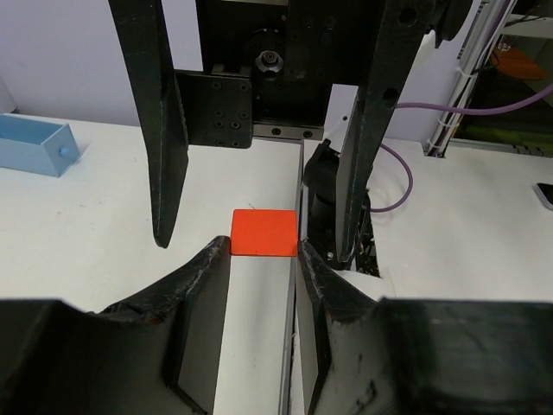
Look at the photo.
How wide must the gripper open to fit around the red-orange block (millimeters)? No need to be exact. Leave out the unit. 30
How much distance separates the camera from the red-orange block (millimeters)? No need to be exact. Leave out the unit. 153
